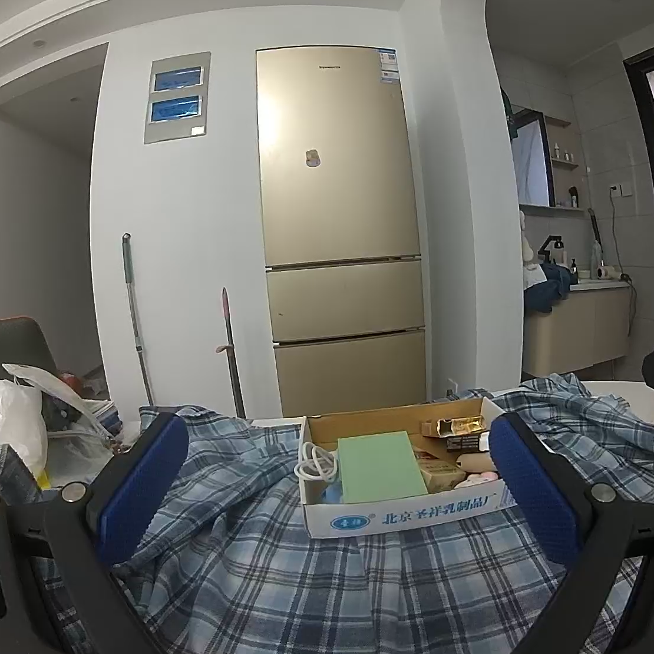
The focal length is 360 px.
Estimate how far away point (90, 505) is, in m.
0.060
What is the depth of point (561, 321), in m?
1.384
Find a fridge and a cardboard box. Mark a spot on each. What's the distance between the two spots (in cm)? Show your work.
Fridge: pixel (338, 192), depth ≈ 114.6 cm
Cardboard box: pixel (325, 521), depth ≈ 25.6 cm
Gap in the image plane ≈ 55.4 cm
Depth gap = 114.6 - 25.6 = 89.0 cm
Total distance = sqrt(gap in the image plane^2 + depth gap^2) = sqrt(55.4^2 + 89.0^2) = 104.8 cm
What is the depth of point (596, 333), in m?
1.440
